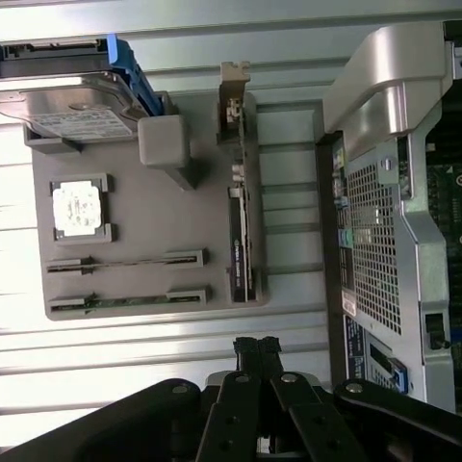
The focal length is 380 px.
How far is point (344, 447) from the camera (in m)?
0.074
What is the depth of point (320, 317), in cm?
37.1
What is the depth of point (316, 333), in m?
0.372
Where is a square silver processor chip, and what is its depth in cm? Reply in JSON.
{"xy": [77, 199], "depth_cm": 34.7}
